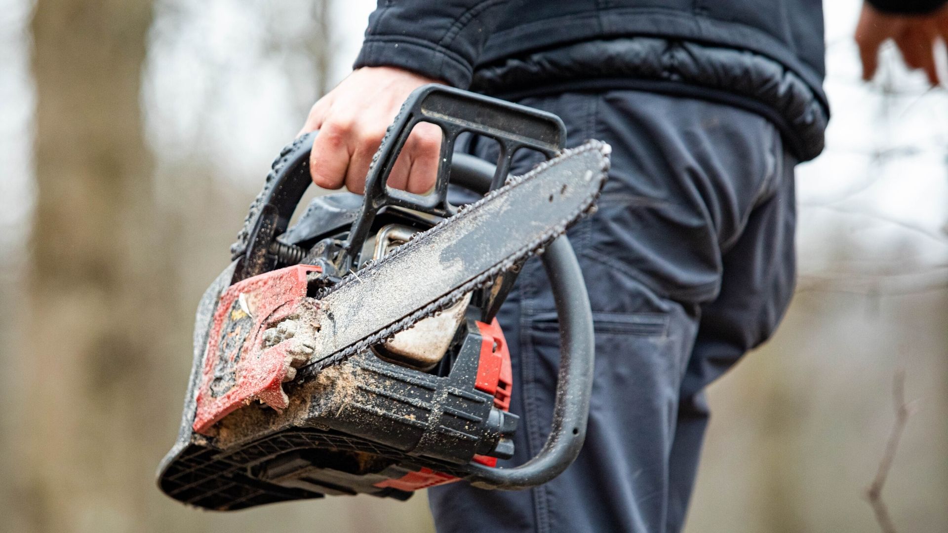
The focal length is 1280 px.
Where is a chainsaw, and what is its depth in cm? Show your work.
Pixel: (390, 323)
Opposite edges: (185, 502), (598, 141)
Span in the image = sqrt((598 - 185)^2 + (502 - 141)^2) = 549 px
Actual span: about 41.3 cm
Depth = focal length * actual span / span in the image = 1280 * 41.3 / 549 = 96.3 cm
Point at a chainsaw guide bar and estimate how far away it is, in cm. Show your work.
Pixel: (456, 254)
Opposite edges: (305, 365), (607, 160)
Span in the image = sqrt((607 - 305)^2 + (365 - 160)^2) = 365 px
Actual span: about 25.2 cm
Depth = focal length * actual span / span in the image = 1280 * 25.2 / 365 = 88.4 cm
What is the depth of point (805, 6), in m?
1.240
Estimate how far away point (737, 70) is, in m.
1.128
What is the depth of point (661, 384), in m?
1.102
